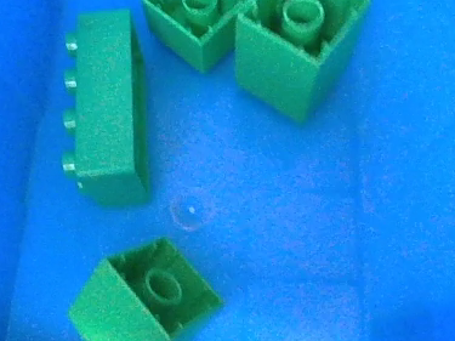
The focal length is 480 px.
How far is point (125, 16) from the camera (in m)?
0.172
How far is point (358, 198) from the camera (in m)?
0.176
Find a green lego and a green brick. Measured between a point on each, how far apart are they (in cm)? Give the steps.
Green lego: at (108, 163), depth ≈ 15.2 cm
Green brick: at (299, 29), depth ≈ 15.4 cm
Gap in the image plane ≈ 7.6 cm
Depth gap = 15.4 - 15.2 = 0.2 cm
Total distance = √(gap in the image plane² + depth gap²) = √(7.6² + 0.2²) = 7.6 cm
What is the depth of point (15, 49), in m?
0.176
